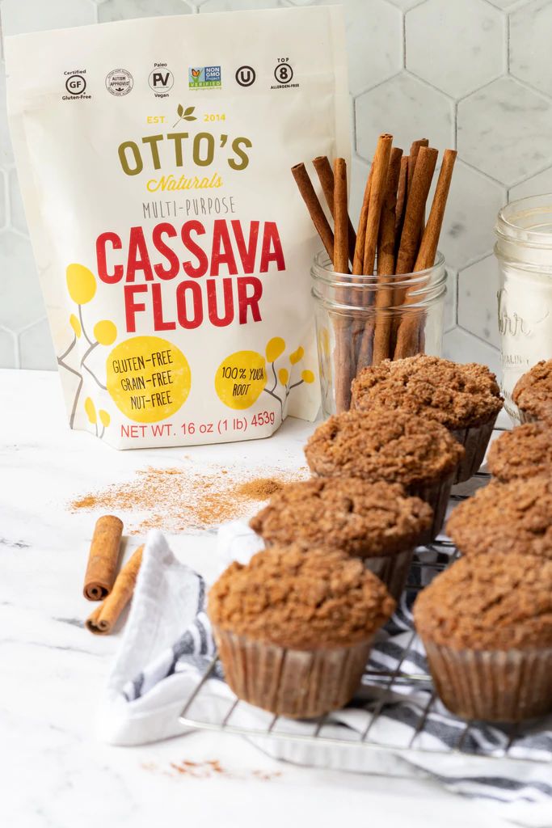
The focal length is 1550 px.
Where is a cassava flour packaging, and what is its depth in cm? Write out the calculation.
Position in the image: (178, 215)
Endpoints: (178, 16), (178, 444)
Size in pixels = 444 − 16 = 428 px
Physical size ≈ 24.5 cm
Distance from the camera = focal length × physical size ÷ size in pixels = 1550 × 24.5 ÷ 428 = 88.7 cm
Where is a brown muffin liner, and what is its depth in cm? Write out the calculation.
Position in the image: (291, 674)
Endpoints: (223, 665), (359, 682)
Size in pixels = √((359 − 223)² + (682 − 665)²) = 137 px
Physical size ≈ 5.7 cm
Distance from the camera = focal length × physical size ÷ size in pixels = 1550 × 5.7 ÷ 137 = 64.5 cm
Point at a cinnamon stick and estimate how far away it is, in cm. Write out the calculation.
Position in the image: (343, 292)
Endpoints: (340, 158), (343, 409)
Size in pixels = √((343 − 340)² + (409 − 158)²) = 251 px
Physical size ≈ 14.2 cm
Distance from the camera = focal length × physical size ÷ size in pixels = 1550 × 14.2 ÷ 251 = 87.7 cm
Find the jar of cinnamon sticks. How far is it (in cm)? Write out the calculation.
Position in the image: (378, 263)
Endpoints: (346, 409), (390, 136)
Size in pixels = √((390 − 346)² + (409 − 136)²) = 277 px
Physical size ≈ 15.7 cm
Distance from the camera = focal length × physical size ÷ size in pixels = 1550 × 15.7 ÷ 277 = 87.9 cm
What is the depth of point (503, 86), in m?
0.906
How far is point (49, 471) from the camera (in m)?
0.900
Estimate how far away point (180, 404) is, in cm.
91.8
